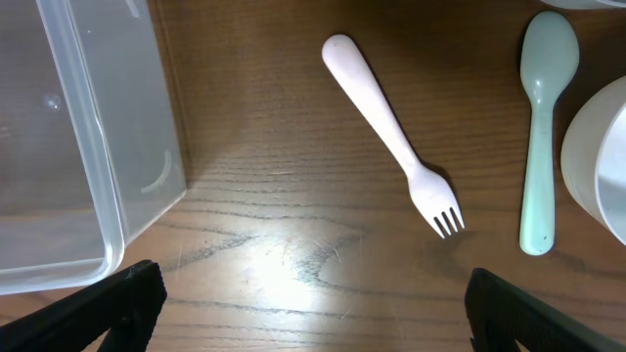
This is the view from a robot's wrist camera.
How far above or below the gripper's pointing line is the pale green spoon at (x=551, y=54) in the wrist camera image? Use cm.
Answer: 5.9 centimetres up.
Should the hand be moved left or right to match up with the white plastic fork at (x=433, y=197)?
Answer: Right, as far as I can tell.
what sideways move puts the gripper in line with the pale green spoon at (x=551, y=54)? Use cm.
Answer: For the pale green spoon at (x=551, y=54): 14.5 centimetres right.
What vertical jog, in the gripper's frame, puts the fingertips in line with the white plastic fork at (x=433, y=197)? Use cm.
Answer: For the arm to point straight at the white plastic fork at (x=433, y=197), its up/down shift in the gripper frame is 3.2 centimetres down.
